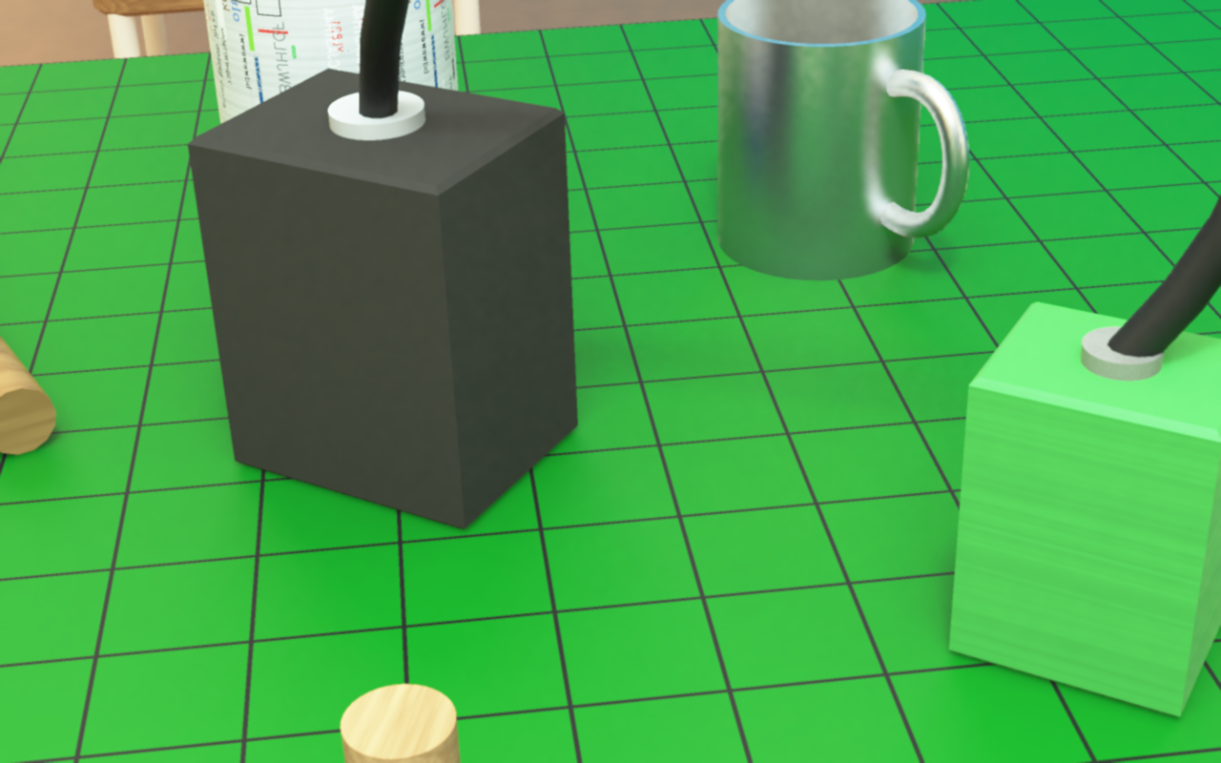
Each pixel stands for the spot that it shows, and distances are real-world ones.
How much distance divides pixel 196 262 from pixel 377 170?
250 millimetres

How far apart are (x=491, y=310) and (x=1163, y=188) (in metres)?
0.370

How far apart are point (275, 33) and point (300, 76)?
17mm

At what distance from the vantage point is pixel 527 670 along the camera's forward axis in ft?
1.739

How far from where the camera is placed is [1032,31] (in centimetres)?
99.7

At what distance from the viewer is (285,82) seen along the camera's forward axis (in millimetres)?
644

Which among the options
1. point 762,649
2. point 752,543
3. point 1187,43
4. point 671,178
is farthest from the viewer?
point 1187,43

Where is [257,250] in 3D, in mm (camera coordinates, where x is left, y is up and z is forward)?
(110, 41, 581)

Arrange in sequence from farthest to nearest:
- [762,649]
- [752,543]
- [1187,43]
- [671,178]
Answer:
1. [1187,43]
2. [671,178]
3. [752,543]
4. [762,649]

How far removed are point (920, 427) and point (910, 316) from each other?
0.084 metres

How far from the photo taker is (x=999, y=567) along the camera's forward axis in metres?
0.509

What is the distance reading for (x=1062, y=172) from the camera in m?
0.831

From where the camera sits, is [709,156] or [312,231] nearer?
[312,231]

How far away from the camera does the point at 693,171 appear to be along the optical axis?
844 millimetres

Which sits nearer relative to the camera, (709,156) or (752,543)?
(752,543)

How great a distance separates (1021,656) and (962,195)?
239 millimetres

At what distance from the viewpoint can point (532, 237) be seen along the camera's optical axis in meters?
0.589

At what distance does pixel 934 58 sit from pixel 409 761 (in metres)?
0.677

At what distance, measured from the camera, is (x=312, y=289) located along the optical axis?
0.577m

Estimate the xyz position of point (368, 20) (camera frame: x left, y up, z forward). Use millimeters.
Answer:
(69, 103, 534)

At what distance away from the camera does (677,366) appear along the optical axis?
684 mm

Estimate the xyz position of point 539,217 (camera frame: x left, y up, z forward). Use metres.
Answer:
(0.022, 0.052, 0.590)

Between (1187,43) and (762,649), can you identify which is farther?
(1187,43)
